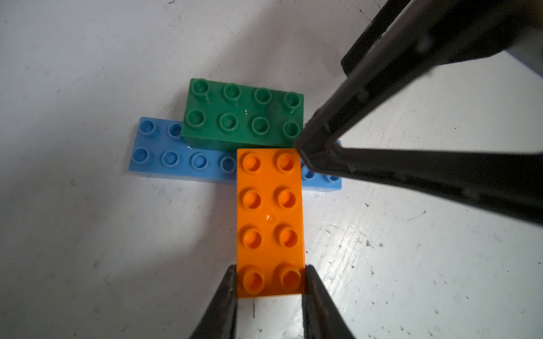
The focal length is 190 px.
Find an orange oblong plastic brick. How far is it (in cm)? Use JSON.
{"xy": [270, 269], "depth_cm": 8.4}
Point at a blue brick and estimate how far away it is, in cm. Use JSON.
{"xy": [163, 157], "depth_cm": 10.6}
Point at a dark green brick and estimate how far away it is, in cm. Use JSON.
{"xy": [236, 117], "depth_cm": 10.1}
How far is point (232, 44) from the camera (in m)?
0.155
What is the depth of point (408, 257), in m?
0.136
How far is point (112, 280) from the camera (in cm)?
11.1
